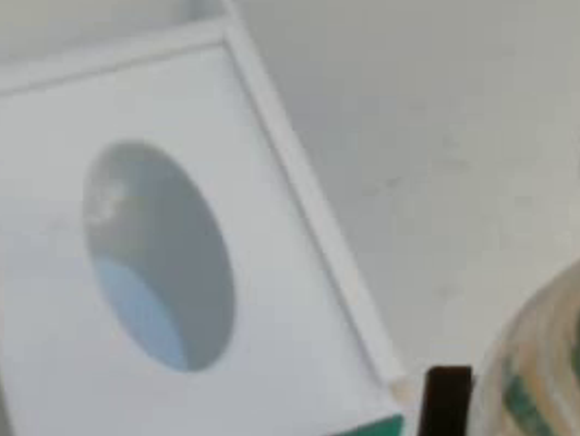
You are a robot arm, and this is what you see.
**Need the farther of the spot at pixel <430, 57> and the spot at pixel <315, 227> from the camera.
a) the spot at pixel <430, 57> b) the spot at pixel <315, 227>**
a

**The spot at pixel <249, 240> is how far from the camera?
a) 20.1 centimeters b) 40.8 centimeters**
b

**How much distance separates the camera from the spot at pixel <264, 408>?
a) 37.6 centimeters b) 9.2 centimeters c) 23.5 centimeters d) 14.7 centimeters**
a

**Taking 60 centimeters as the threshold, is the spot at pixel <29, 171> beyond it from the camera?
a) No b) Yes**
a

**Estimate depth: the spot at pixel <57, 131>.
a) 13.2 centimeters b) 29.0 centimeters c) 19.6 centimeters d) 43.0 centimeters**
d

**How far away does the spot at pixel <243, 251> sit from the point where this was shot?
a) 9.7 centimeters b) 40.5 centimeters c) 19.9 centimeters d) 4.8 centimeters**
b

